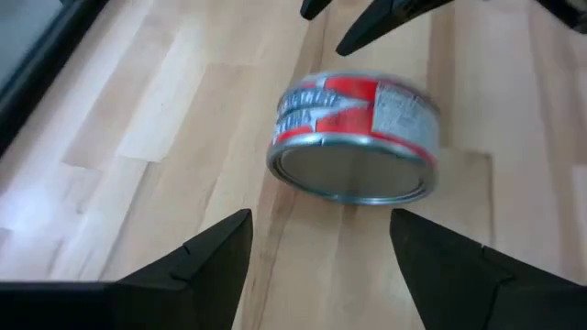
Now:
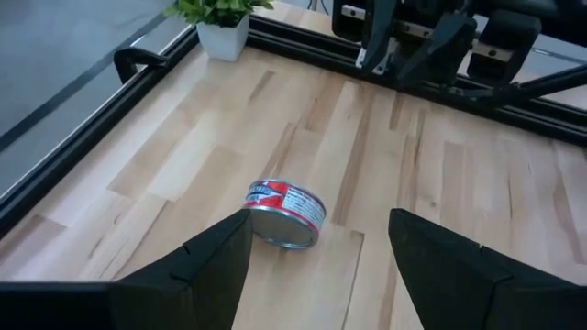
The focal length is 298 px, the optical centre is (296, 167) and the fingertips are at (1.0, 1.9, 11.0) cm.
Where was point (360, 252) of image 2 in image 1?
[492, 190]
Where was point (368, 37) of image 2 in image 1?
out of view
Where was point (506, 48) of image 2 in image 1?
out of view
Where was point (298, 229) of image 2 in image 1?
[393, 168]
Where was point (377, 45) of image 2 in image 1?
out of view
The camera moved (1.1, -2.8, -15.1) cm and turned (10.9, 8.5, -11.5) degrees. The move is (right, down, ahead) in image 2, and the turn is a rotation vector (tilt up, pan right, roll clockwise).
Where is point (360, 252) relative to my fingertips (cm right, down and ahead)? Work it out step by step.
Same point in image 1: (492, 190)
Lens distortion: small
With the camera's turn undone = (492, 190) rotated by (-10.9, -8.5, 11.5) degrees = (427, 278)
Parallax in x = 427 - 360 = 67 px
Pixels from centre = 427 - 296 = 131 px
Depth = (focal length × move right - pixels from centre × move ahead) / parallax = (298 × 1.1 - 131 × (-15.1)) / 67 = (327.8 - (-1978.1)) / 67 = 2305.9 / 67 = 34.4 cm
Right of the camera = (x - centre x) × depth / focal length = (360 - 296) × 34.4 / 298 = 7.4 cm
Down from the camera = (y - centre y) × depth / focal length = (252 - 167) × 34.4 / 298 = 9.8 cm
From the fingertips = (right, down, depth) - fingertips = (7.4, 9.8, 34.4) - (1.0, 1.9, 11.0) = (6.4, 7.9, 23.4) cm
Between the fingers? no
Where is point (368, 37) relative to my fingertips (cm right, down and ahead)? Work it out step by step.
Same point in image 1: out of view, so can't triangulate
Estimated depth ≈ 30.0 cm
Right of the camera ≈ 7.3 cm
Down from the camera ≈ -13.3 cm
From the fingertips = (right, down, depth) - fingertips = (7.3, -13.3, 30.0) - (1.0, 1.9, 11.0) = (6.3, -15.2, 19.0) cm
Between the fingers? no
